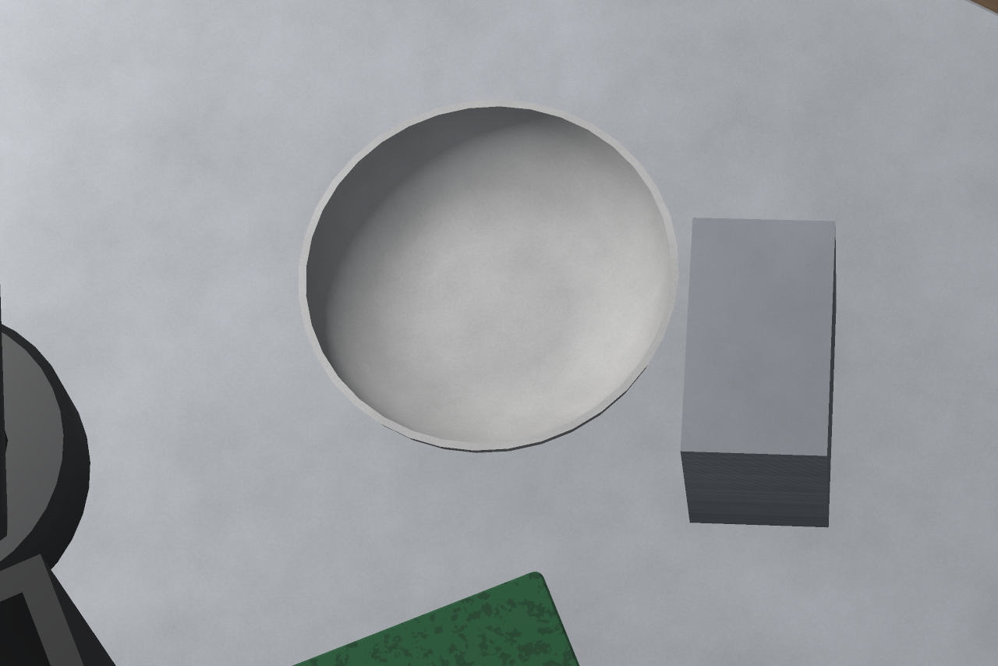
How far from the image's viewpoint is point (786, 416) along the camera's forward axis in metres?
1.235

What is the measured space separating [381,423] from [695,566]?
13.1 cm

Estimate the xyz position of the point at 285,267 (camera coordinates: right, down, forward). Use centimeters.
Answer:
(-8.5, -2.6, 136.2)

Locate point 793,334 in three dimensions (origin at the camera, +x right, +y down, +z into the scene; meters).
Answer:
(0.108, 0.000, 1.247)

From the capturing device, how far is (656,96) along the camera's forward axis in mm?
1376

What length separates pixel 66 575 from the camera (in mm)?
1321

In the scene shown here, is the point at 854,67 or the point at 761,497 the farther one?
the point at 854,67

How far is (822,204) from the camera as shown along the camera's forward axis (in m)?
1.351

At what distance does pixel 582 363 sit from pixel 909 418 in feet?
0.422

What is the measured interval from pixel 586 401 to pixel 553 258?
2.71 inches

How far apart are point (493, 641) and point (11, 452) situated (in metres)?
0.203

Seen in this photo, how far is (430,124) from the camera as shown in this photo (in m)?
1.341

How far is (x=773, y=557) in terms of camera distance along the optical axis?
4.252ft

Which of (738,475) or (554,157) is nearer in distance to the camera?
(738,475)

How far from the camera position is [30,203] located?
138.4 cm

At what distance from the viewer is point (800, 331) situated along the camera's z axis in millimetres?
1247

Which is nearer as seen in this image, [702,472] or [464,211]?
[702,472]
